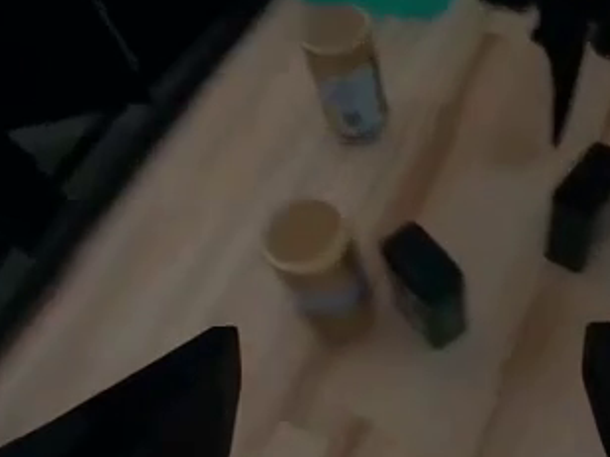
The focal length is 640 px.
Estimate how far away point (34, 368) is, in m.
0.53
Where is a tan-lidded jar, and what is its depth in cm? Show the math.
Location: (309, 248)
Edges: (291, 290), (355, 250)
Size in pixels = √((355 - 291)² + (290 - 250)²) = 75 px
True size ≈ 4.8 cm
Distance = focal length · true size / size in pixels = 640 · 4.8 / 75 = 41.0 cm
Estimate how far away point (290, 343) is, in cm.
49.5
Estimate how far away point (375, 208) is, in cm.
54.6
